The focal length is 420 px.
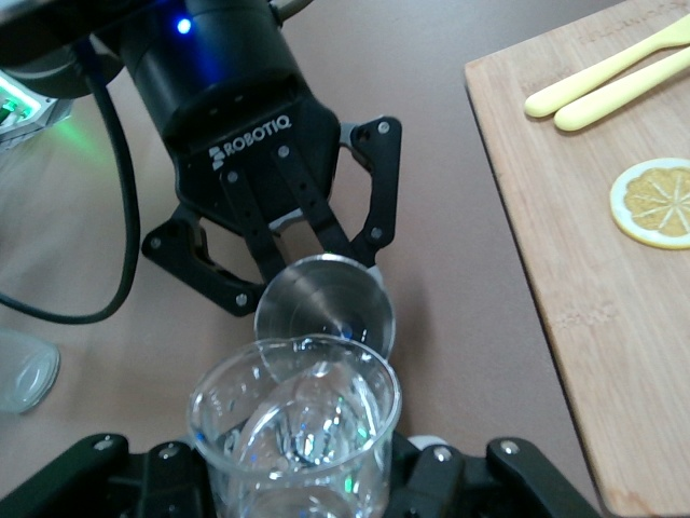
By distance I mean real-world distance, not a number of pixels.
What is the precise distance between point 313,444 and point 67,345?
407mm

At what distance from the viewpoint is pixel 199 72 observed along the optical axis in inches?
6.95

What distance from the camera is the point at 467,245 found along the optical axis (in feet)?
0.96

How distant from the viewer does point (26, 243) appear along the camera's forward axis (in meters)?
0.56

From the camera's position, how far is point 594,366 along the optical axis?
213mm

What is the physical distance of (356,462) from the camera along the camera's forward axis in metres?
0.11

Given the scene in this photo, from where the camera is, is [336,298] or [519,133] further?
[519,133]

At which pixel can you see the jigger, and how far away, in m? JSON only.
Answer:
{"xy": [323, 308], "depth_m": 0.167}

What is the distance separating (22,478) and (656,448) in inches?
18.45

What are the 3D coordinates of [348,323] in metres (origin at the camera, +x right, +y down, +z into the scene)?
(0.000, 0.025, 0.169)

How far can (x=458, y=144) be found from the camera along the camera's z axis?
1.111 ft

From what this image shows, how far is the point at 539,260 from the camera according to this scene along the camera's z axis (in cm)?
25.0

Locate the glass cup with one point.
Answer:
(297, 433)

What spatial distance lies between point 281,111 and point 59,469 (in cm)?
16.2

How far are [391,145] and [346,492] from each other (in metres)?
0.15

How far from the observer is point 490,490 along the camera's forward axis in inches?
3.81

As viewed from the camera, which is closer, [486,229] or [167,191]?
[486,229]

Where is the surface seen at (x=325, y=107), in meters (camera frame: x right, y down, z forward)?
(-0.011, -0.075, 0.204)

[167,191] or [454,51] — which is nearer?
[454,51]
